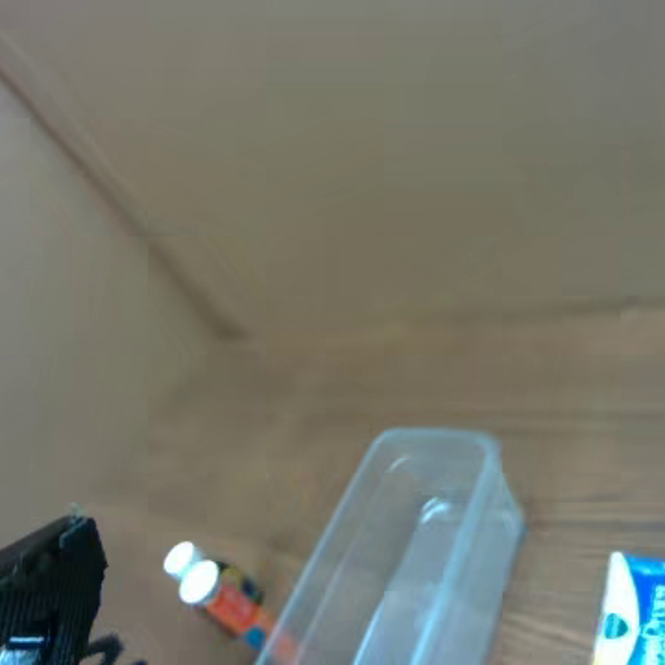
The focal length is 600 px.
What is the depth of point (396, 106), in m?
0.64
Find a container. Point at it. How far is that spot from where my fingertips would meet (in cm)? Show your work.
Where the fingertips would meet: pixel (377, 550), depth ≈ 9.5 cm
Container: pixel (394, 601), depth ≈ 54.8 cm
Forward = object depth - fingertip depth = 54.8 - 9.5 = 45.3 cm
Right of the fingertips ≈ 1.4 cm
Down from the fingertips ≈ 21.4 cm
Total distance = sqrt(forward^2 + right^2 + down^2) = sqrt(45.3^2 + 1.4^2 + 21.4^2) = 50.1 cm
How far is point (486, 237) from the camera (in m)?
0.72
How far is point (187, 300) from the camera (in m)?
1.11
